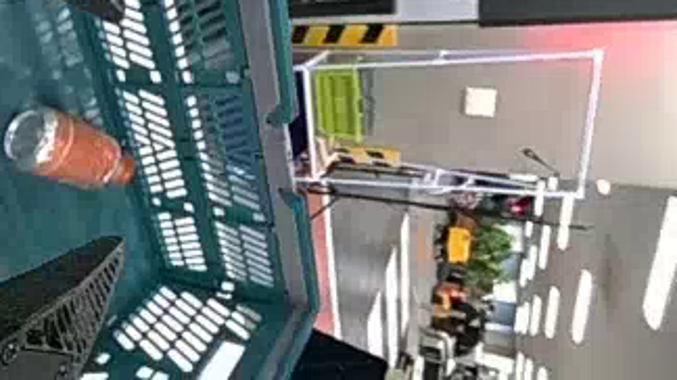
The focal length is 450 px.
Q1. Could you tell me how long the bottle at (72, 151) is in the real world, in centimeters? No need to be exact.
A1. Maybe 14 centimeters.

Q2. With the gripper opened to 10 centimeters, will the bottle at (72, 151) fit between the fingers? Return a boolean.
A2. True

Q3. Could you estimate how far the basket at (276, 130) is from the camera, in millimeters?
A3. About 465 millimeters.

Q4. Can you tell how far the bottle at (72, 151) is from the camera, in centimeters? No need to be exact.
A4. I'd estimate 42 centimeters.

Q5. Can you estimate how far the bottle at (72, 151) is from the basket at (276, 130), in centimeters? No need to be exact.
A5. I'd say 20 centimeters.

